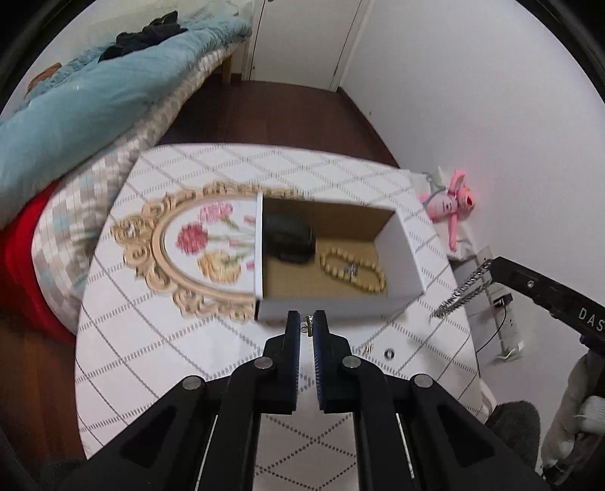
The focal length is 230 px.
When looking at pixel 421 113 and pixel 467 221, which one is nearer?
pixel 467 221

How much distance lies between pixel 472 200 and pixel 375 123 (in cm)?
102.7

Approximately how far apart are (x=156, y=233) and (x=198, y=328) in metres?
0.142

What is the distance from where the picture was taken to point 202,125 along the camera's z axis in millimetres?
1128

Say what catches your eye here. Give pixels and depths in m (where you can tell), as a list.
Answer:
- dark case (289,238): 0.254 m
- gold-framed floral mat (189,242): 0.270 m
- bead bracelet (353,269)
- small ring (309,326)
- patterned table (151,340): 0.199 m

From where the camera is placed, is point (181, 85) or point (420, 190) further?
point (420, 190)

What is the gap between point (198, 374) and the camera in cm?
19.7

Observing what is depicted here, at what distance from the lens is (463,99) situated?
25.52 inches

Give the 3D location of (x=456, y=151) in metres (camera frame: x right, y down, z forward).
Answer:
(0.659, -0.455, 0.768)

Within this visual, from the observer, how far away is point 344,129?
4.747 feet

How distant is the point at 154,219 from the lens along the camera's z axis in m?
0.273

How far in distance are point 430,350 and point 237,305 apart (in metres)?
0.262

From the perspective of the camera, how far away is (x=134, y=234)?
25.3 centimetres

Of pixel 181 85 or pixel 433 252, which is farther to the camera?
pixel 181 85

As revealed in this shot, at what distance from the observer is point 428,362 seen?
25.9 cm

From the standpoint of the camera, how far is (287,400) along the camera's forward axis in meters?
0.059

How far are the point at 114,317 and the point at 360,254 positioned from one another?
1.096ft

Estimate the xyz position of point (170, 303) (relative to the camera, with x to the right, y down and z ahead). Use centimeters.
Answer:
(-15.0, 5.3, 22.6)
